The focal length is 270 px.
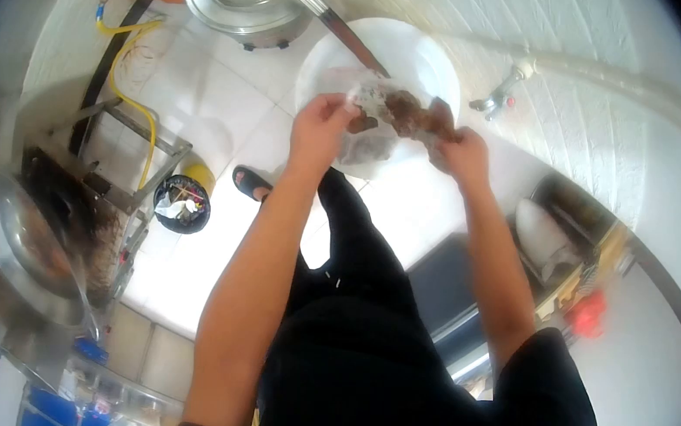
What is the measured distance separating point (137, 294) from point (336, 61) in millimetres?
2435

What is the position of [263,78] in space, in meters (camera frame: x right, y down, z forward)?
(-0.336, -0.622, 1.068)

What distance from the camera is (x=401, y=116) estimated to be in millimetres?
547

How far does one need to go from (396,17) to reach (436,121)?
55.2cm

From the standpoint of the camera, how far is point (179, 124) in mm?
1129

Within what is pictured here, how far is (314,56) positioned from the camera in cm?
60.2

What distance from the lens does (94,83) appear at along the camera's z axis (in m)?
0.776

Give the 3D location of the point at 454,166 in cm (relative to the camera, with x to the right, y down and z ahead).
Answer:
(17.6, -7.4, 37.9)

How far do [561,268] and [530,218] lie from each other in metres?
0.571

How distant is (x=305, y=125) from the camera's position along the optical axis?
35.3 cm

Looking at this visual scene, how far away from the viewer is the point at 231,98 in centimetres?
110.3

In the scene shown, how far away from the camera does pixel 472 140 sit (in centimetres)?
39.7

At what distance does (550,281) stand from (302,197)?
210.3 centimetres

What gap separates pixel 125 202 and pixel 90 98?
0.876 metres

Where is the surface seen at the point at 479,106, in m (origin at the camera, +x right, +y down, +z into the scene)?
(0.249, -0.195, 0.404)

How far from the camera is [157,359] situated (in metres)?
1.633

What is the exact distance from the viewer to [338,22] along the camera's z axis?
0.530 m

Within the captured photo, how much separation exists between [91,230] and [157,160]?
0.738 meters
